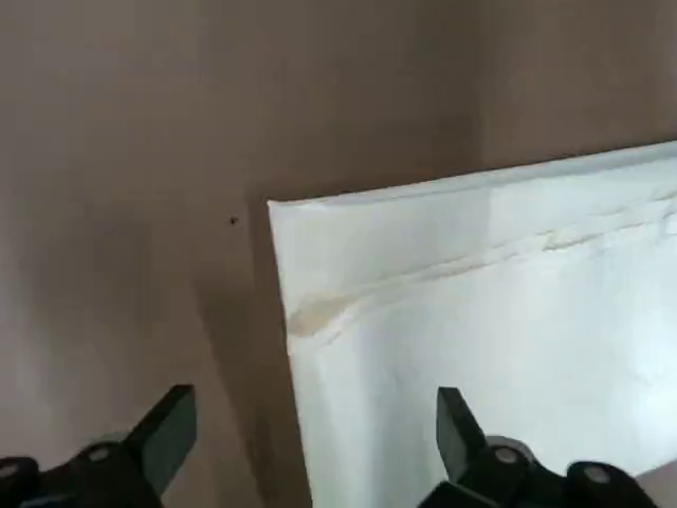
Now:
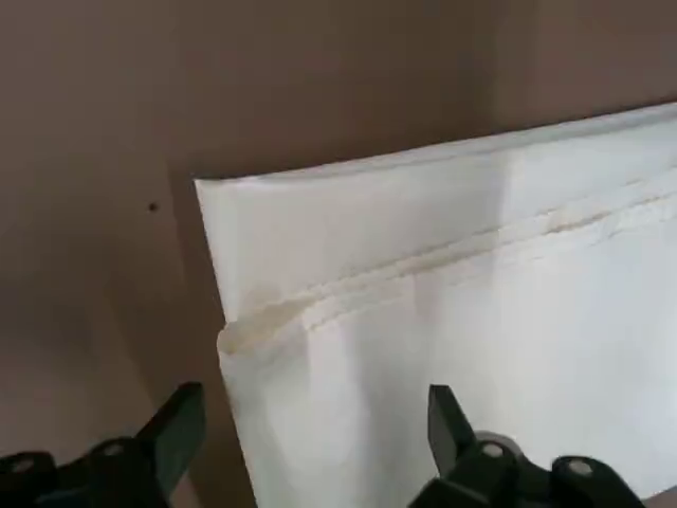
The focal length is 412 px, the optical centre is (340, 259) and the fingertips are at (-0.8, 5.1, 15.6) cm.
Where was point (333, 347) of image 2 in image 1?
[370, 336]
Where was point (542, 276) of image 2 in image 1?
[539, 284]
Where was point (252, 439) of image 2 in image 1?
[307, 409]
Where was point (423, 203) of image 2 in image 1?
[440, 224]
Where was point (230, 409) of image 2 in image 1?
[292, 382]
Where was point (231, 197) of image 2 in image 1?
[295, 216]
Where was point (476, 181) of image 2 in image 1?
[481, 207]
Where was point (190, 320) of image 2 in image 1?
[257, 312]
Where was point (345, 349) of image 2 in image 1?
[378, 338]
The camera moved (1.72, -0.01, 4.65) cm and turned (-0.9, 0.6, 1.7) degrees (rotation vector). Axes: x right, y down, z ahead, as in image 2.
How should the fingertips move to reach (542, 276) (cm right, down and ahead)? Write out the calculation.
Match in image 1: (539, 284)
Lens distortion: small
Without the rotation = (539, 284) rotated by (0.9, -0.6, -1.7) degrees = (534, 272)
Shift in x = 534 - 542 = -8 px, too small to triangulate
Estimated depth ~ 22.2 cm
Right of the camera = (x - centre x) * depth / focal length = (542 - 340) * 22.2 / 412 = 10.9 cm
Down from the camera = (y - centre y) * depth / focal length = (276 - 259) * 22.2 / 412 = 0.9 cm
From the fingertips = (right, down, depth) - fingertips = (10.9, 0.9, 22.2) - (-0.8, 5.1, 15.6) = (11.7, -4.2, 6.6) cm
Between the fingers? no
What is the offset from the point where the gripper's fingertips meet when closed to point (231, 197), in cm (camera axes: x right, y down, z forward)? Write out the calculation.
Match in image 1: (295, 216)
Lens distortion: small
Without the rotation = (295, 216) rotated by (0.9, -0.6, -1.7) degrees = (289, 211)
Shift in x = 289 - 231 = 58 px
Pixels from centre = 289 - 340 = -51 px
Depth = (focal length * move right - pixels from centre * move ahead) / shift = (412 * 1.72 - (-51) * 4.65) / 58 = (708.64 - (-237.15)) / 58 = 945.79 / 58 = 16.3 cm
Right of the camera = (x - centre x) * depth / focal length = (231 - 340) * 16.3 / 412 = -4.3 cm
Down from the camera = (y - centre y) * depth / focal length = (197 - 259) * 16.3 / 412 = -2.5 cm
From the fingertips = (right, down, depth) - fingertips = (-4.3, -2.5, 16.3) - (-0.8, 5.1, 15.6) = (-3.5, -7.6, 0.7) cm
Between the fingers? no
